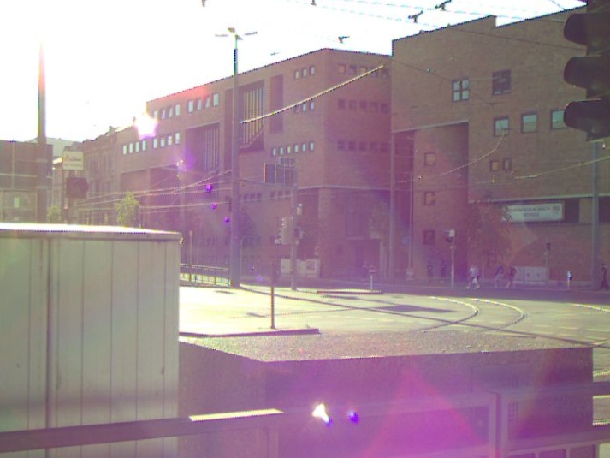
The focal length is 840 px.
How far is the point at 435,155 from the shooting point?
74827 millimetres

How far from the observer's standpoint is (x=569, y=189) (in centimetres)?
6534

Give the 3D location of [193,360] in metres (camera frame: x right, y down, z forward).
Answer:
(-1.62, 1.84, 12.09)

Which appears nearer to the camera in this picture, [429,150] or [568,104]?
[568,104]

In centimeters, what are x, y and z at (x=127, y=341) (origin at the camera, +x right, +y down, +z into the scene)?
(-308, 187, 1434)

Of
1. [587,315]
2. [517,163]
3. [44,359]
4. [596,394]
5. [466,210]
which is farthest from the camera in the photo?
[517,163]

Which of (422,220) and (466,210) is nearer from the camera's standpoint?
(466,210)

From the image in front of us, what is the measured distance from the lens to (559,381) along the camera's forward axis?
426 inches

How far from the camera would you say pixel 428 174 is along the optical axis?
75057 mm

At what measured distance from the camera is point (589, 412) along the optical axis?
346 inches

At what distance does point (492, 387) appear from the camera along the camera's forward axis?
10.1m

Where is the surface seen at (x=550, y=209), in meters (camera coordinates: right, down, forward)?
(18.82, -1.39, 66.52)

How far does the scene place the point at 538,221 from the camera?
67.1 metres

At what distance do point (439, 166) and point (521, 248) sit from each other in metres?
10.8

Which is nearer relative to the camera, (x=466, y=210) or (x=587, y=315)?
(x=587, y=315)

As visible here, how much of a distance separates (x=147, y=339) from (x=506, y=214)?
52.1 meters

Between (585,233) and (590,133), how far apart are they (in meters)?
61.9

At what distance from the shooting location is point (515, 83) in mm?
68950

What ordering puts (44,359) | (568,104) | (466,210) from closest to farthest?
1. (568,104)
2. (44,359)
3. (466,210)

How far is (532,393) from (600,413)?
1160 mm

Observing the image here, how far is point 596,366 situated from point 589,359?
98 cm

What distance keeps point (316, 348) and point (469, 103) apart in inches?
2395

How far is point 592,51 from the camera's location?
5.47 m
